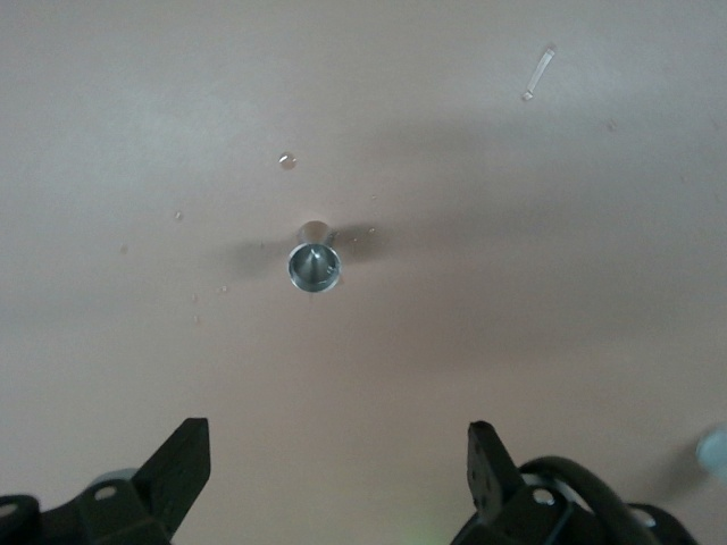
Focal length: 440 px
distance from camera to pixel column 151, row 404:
55.5cm.
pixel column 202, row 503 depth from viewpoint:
61.2cm.
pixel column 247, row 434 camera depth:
58.3cm.
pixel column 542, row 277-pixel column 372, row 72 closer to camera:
Pixel column 372, row 72.
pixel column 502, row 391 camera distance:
60.3cm.
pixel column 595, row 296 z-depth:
57.1cm.
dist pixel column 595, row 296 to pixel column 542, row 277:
8.2cm.
